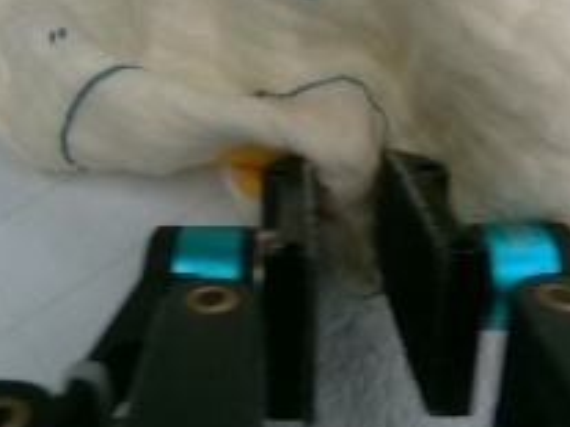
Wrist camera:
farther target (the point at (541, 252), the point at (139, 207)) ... the point at (139, 207)
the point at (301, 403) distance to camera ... 7.9 centimetres
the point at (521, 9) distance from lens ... 7.0 centimetres
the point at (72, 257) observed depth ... 11.0 centimetres
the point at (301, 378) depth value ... 7.8 centimetres
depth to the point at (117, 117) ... 8.9 centimetres
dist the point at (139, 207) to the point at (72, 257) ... 1.5 centimetres
